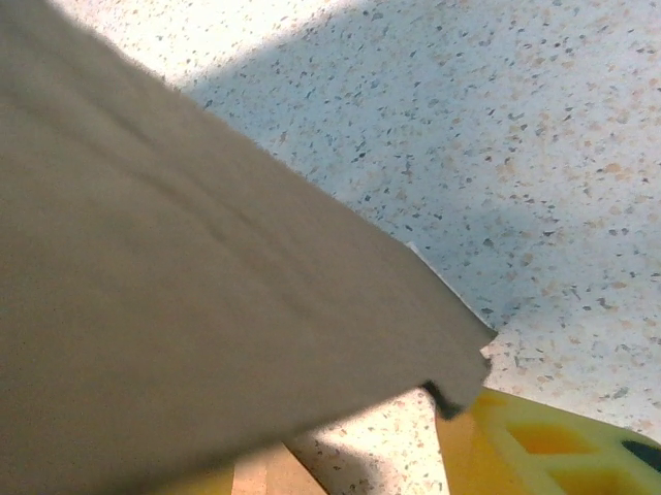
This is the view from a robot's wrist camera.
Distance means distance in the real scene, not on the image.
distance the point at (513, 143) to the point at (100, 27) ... 0.30 metres.
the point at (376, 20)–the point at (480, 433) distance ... 0.18 metres.
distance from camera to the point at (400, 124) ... 0.17 metres.
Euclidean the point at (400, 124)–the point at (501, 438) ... 0.14 metres.
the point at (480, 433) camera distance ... 0.07 metres.
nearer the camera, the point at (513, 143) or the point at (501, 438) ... The point at (501, 438).
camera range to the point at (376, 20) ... 0.19 metres.
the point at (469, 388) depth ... 0.09 metres.
